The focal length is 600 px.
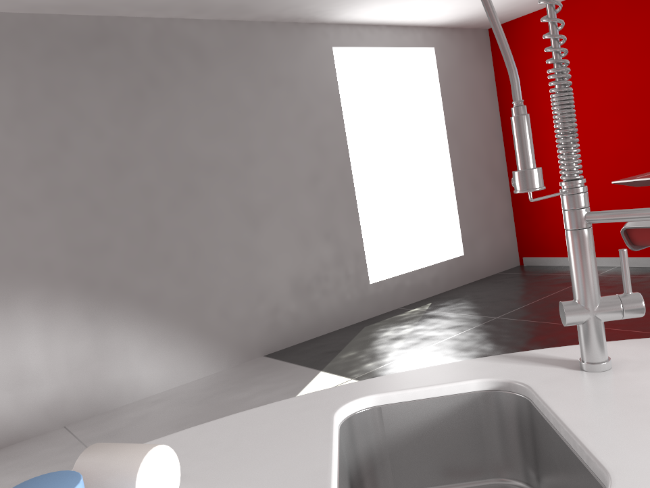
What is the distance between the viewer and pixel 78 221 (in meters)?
3.90

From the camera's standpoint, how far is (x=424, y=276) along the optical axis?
5.80 metres

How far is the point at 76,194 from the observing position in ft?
12.8

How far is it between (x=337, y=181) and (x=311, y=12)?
1383 mm

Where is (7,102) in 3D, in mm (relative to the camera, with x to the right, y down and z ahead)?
(-1941, -866, 3657)

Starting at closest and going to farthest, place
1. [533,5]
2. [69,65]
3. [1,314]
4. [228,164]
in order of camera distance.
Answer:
[1,314] → [69,65] → [228,164] → [533,5]

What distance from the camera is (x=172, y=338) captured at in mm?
4263

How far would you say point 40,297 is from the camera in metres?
3.75

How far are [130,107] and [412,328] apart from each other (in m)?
2.68

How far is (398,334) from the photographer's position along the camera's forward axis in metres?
4.67

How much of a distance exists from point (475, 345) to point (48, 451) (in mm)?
2736

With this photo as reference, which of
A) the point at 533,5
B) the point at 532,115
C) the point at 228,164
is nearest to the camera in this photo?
the point at 228,164

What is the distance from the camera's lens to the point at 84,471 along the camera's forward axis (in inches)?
27.6

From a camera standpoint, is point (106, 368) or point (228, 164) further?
point (228, 164)

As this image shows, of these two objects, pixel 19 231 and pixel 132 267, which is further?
pixel 132 267

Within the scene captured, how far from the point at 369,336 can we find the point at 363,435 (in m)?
3.78

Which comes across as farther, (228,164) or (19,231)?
(228,164)

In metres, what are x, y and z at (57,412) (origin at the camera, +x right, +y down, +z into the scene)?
(-1.69, 1.07, 3.80)

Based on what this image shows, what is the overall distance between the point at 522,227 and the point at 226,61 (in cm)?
375

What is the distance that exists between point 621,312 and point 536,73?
18.8 feet

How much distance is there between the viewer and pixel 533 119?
245 inches

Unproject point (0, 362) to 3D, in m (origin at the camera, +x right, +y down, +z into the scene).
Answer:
(-1.96, 0.71, 3.61)

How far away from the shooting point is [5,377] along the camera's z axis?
363 centimetres
